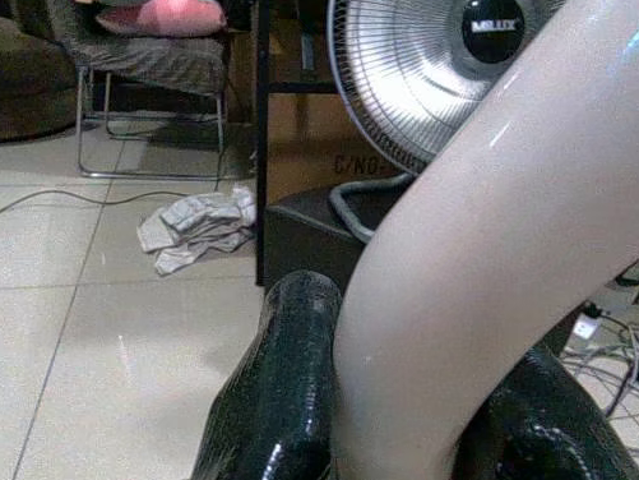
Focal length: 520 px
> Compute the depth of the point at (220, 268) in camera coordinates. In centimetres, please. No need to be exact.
120 cm
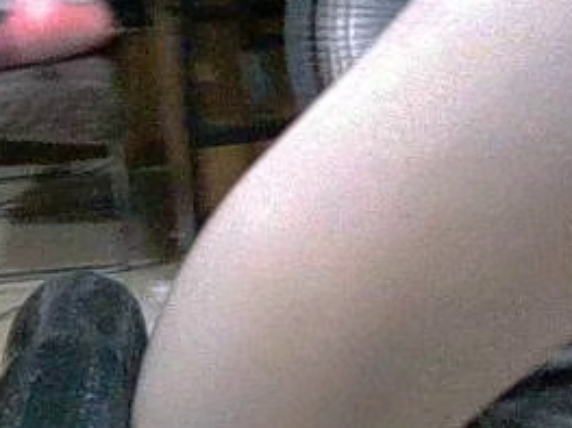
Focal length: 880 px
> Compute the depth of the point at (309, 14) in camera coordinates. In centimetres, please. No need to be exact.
77 cm
